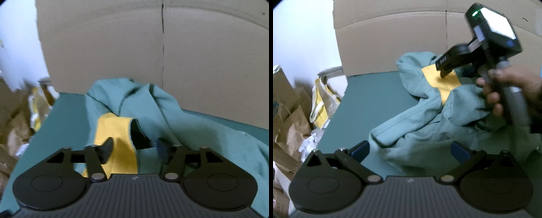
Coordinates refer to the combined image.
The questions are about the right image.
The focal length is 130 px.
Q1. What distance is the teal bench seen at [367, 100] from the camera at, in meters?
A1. 0.374m

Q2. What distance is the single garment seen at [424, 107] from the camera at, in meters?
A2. 0.220m

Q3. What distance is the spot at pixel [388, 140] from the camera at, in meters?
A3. 0.212m

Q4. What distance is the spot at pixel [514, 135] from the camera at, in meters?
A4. 0.189m

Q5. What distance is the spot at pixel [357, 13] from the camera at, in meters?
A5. 0.335m

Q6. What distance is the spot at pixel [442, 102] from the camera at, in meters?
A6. 0.212m

